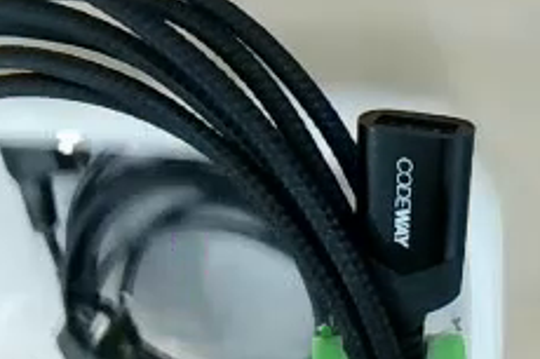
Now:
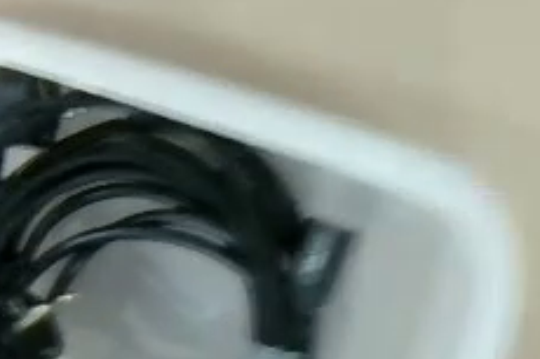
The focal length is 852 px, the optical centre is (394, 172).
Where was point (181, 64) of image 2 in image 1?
hidden
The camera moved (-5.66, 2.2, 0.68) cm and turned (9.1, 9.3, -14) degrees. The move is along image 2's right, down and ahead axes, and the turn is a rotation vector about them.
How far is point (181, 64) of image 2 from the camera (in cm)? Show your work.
Same point in image 1: hidden, so can't triangulate
Depth ≈ 35.5 cm
